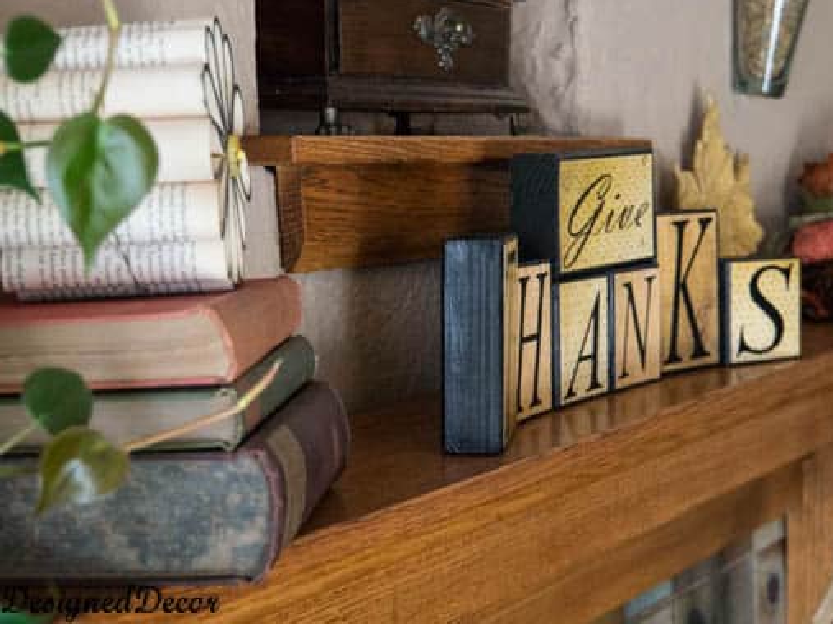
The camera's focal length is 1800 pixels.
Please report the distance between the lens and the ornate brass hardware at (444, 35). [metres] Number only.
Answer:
1.362
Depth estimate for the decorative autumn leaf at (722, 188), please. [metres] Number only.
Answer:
1.613
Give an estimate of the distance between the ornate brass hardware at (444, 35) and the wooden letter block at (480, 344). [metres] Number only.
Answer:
0.309
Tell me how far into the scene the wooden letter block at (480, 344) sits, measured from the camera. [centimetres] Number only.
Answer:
115.4
